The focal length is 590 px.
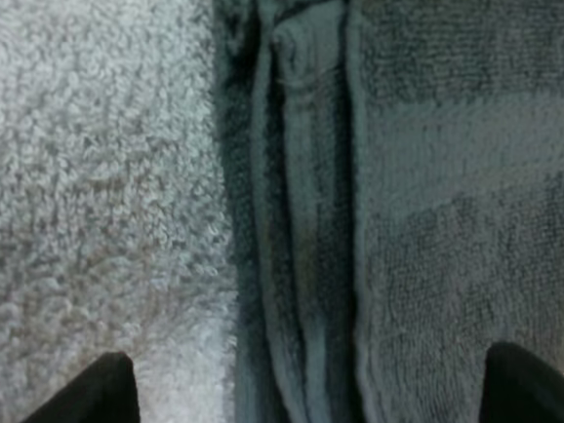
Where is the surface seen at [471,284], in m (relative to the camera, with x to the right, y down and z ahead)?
(0.056, 0.022, 0.177)

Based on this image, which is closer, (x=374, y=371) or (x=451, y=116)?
(x=374, y=371)

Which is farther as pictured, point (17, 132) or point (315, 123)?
point (315, 123)

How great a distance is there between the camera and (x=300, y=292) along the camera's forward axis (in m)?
0.150

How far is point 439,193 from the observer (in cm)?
17.8

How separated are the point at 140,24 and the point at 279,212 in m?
0.052

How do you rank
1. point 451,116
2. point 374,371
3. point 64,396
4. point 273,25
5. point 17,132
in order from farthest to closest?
point 451,116 > point 374,371 > point 273,25 > point 17,132 > point 64,396

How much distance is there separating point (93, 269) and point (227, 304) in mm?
35

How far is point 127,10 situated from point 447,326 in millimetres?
117

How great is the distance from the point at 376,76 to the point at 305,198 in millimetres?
36

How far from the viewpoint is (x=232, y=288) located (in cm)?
14.1

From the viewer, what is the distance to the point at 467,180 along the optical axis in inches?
7.29

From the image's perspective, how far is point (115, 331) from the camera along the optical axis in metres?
0.124

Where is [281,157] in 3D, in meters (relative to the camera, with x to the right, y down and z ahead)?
(0.000, -0.013, 0.138)

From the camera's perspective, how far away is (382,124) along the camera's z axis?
155mm

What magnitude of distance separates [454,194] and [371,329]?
57 millimetres

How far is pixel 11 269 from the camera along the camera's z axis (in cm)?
10.9

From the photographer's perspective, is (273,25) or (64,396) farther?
(273,25)

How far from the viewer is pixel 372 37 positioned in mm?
146

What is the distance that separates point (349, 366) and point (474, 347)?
46mm

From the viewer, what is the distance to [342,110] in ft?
0.480

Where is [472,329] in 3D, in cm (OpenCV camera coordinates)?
(5.7, 3.5, 17.6)

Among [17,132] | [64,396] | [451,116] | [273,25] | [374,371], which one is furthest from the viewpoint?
[451,116]
